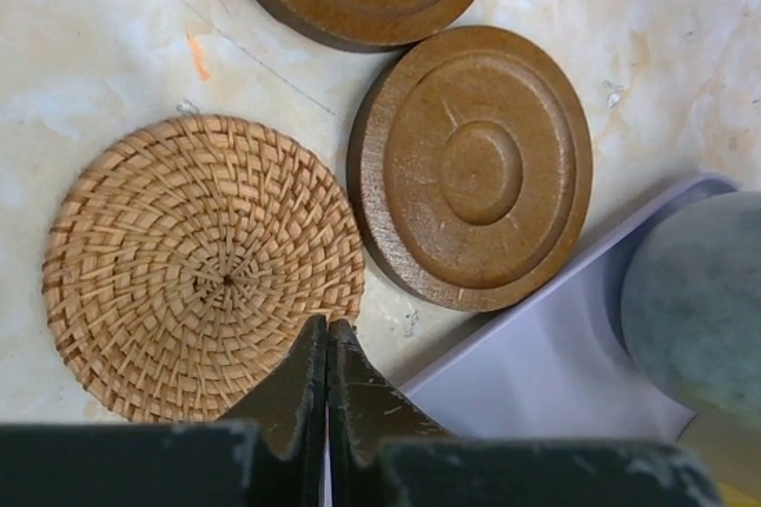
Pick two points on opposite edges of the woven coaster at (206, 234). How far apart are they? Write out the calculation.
Real span ≈ 10.4 cm
Opposite edges: (63, 354), (323, 167)
Apparent span = sqrt((323 - 63)^2 + (354 - 167)^2) = 320 px
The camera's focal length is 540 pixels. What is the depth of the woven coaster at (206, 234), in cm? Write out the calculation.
Distance from the camera = focal length * real span / apparent span = 540 * 10.4 / 320 = 17.6 cm
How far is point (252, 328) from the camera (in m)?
0.186
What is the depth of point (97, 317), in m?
0.169
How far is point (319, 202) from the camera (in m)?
0.191
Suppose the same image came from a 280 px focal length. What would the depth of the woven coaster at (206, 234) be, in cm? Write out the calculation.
Distance from the camera = focal length * real span / apparent span = 280 * 10.4 / 320 = 9.1 cm
